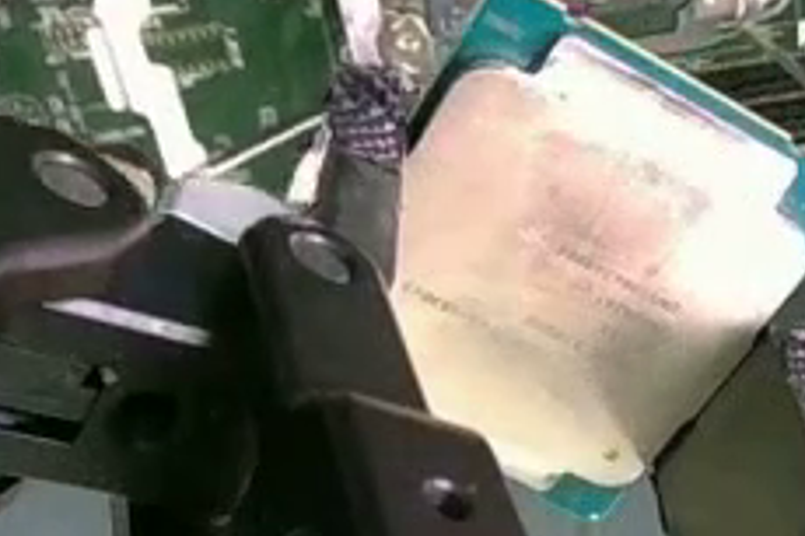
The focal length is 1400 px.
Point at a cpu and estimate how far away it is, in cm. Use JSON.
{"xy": [575, 275], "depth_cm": 14.5}
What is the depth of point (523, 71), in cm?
13.5
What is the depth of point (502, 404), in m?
0.15
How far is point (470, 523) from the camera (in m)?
0.09
